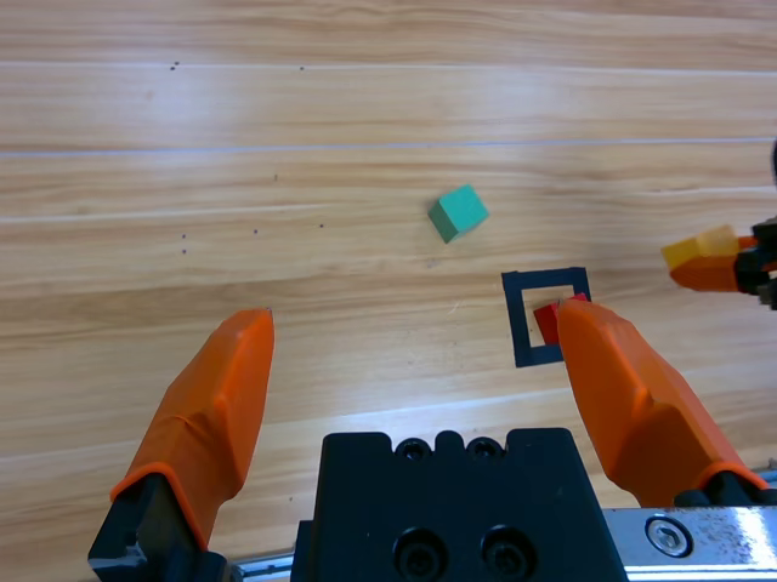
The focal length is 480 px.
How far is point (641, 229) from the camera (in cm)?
56.3
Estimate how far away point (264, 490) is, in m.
0.438
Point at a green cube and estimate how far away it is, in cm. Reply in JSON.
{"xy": [459, 211], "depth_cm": 48.4}
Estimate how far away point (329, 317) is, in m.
0.481
